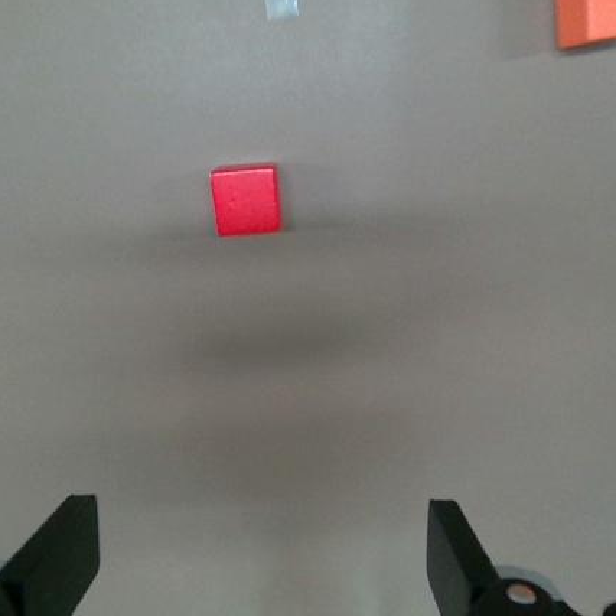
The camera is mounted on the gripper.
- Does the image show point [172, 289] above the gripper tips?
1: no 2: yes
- 2
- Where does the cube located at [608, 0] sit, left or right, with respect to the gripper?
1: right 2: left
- 1
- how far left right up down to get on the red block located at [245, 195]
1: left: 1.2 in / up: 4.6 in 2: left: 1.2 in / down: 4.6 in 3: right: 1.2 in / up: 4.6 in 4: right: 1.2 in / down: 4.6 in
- 1
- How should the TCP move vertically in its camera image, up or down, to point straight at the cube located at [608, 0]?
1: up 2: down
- 1
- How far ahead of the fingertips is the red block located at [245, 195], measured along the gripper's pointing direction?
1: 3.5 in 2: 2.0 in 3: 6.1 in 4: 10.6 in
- 4
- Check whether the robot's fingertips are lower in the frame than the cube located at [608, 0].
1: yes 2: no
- 1
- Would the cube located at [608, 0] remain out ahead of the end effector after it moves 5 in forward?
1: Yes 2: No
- 1
